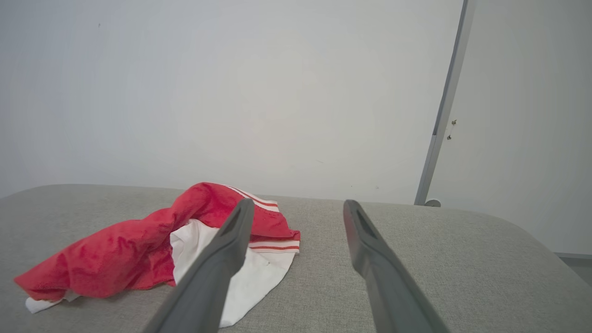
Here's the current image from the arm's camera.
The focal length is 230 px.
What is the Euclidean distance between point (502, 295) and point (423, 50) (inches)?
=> about 17.5 inches
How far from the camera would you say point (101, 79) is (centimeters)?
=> about 55.4 centimeters
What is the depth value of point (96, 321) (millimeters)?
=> about 218 millimeters
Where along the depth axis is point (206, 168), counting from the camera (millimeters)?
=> about 626 millimeters
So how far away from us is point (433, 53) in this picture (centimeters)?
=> about 46.9 centimeters
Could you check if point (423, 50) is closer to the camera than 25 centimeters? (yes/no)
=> no
